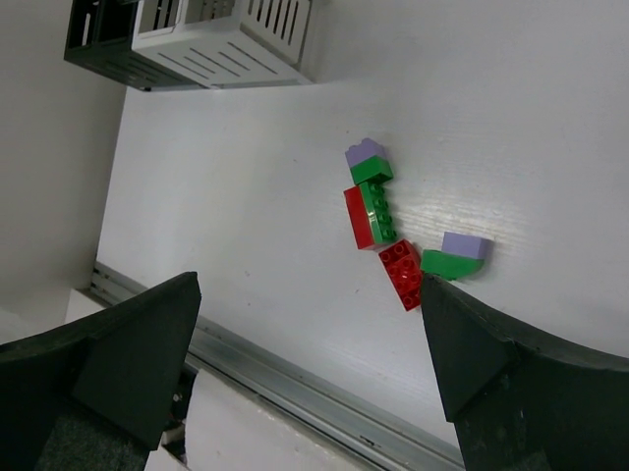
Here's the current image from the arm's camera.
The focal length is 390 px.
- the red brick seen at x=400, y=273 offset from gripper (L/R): 7.9 centimeters to the right.
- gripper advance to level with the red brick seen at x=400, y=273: 12.8 centimeters.
